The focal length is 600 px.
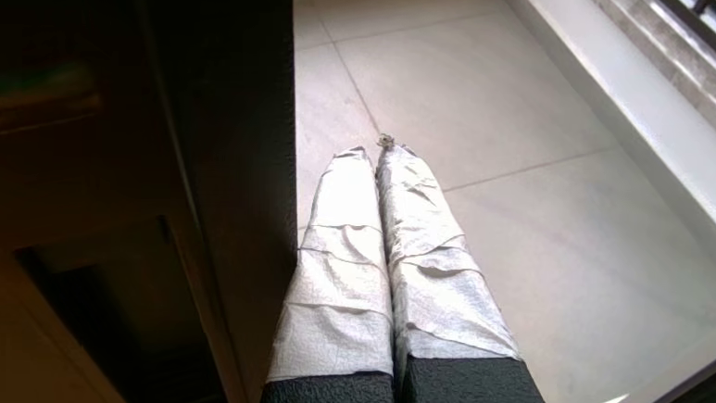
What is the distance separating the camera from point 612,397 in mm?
1191

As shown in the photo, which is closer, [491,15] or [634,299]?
[634,299]

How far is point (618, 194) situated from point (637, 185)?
0.063 m

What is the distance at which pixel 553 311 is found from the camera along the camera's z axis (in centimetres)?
129.1

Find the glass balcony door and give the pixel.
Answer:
(207,44)

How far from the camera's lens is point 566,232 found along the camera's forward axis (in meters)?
1.411

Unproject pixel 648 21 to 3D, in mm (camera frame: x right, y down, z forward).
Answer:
(669, -415, 1426)

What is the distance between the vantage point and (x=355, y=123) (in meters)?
1.549

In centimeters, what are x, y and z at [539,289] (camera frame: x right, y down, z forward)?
(38.7, 19.0, 131.7)

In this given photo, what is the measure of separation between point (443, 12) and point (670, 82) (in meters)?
0.698

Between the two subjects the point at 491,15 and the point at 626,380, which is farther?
the point at 491,15

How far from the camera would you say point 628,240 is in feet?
4.640

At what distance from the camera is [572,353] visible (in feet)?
4.065

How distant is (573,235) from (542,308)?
21.4cm

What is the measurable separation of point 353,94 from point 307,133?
189 mm

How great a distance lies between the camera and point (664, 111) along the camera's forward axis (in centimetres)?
143.2

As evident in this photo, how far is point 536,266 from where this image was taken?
1.351 metres

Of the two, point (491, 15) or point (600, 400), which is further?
point (491, 15)
